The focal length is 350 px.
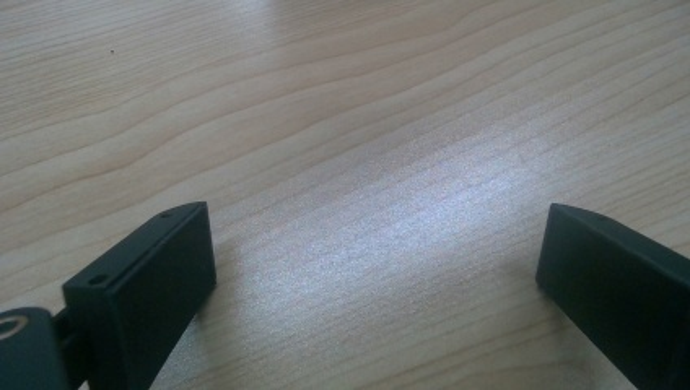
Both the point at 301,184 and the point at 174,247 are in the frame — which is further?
the point at 301,184

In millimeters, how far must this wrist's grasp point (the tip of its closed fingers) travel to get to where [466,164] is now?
35

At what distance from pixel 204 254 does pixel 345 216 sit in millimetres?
42

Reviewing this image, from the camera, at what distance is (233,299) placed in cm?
9.7

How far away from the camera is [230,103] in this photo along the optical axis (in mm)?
128

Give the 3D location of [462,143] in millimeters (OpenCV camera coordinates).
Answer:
(40, -17, 120)

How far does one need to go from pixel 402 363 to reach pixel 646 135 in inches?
4.51

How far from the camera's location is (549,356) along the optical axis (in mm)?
91

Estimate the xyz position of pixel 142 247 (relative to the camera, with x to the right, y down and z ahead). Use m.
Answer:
(-0.038, 0.010, 0.065)

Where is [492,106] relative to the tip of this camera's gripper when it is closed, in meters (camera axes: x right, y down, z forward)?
(0.044, -0.040, 0.014)

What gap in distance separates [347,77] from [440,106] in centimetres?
3.6

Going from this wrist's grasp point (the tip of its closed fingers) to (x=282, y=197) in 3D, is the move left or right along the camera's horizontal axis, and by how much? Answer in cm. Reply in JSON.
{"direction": "left", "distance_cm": 2.9}

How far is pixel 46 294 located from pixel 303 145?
0.085 meters

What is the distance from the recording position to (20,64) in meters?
0.137

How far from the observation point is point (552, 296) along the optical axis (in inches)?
3.70

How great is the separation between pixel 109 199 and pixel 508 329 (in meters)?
0.124

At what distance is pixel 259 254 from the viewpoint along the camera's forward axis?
0.337ft

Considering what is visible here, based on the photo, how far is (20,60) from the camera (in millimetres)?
138

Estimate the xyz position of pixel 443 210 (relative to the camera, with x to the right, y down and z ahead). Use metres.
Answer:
(0.030, 0.005, 0.109)

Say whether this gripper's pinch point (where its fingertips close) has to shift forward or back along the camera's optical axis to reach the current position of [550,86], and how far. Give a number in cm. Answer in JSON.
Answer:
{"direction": "forward", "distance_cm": 1.8}

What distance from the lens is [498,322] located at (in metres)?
0.095

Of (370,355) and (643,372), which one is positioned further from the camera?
(370,355)

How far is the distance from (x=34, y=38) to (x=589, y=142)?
217mm

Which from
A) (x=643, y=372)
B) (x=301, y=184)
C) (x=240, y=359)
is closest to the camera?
(x=643, y=372)

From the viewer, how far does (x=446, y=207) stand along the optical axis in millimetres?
110

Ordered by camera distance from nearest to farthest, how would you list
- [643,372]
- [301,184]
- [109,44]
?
[643,372] < [301,184] < [109,44]
